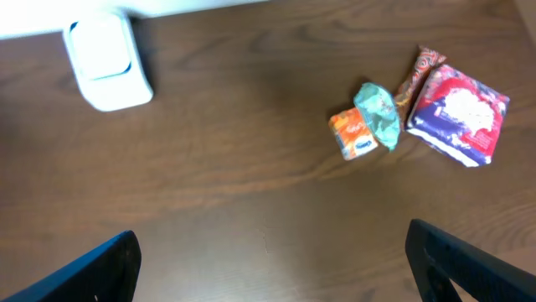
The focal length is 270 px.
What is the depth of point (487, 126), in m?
0.419
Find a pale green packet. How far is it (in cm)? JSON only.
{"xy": [373, 100], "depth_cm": 43.5}
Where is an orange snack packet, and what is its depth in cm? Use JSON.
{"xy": [356, 141], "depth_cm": 44.1}
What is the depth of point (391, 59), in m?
0.507
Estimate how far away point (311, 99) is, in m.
0.480
